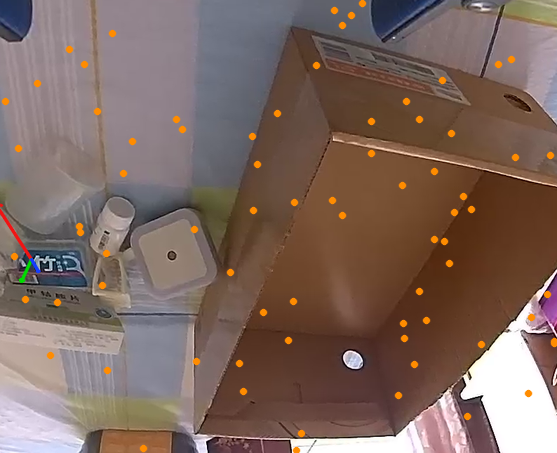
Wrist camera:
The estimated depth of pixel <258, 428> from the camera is 46.7 cm.
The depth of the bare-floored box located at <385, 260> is 49.6 cm.
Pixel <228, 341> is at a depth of 35.3 cm.
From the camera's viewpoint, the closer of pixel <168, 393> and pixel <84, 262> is pixel <84, 262>.
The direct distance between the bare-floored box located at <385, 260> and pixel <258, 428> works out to 19.7 cm.
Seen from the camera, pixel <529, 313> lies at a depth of 111.2 cm.
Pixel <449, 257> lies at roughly 46.6 cm from the camera.
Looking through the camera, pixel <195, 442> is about 72.8 cm away.
